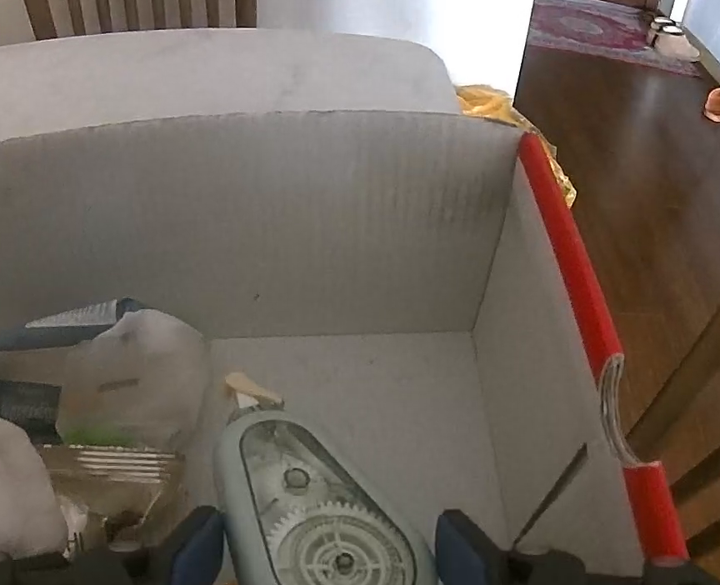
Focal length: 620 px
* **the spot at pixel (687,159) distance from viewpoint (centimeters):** 176.6
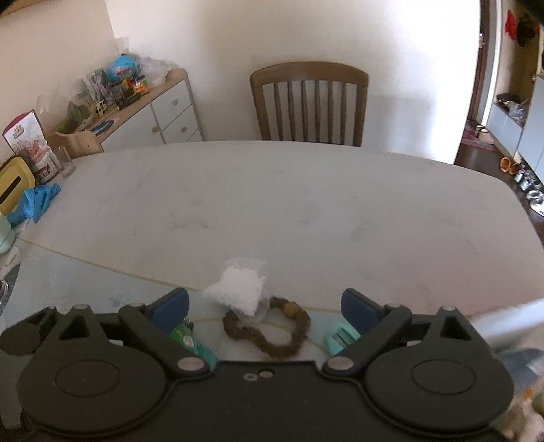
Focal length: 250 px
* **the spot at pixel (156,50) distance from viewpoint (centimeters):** 85.2
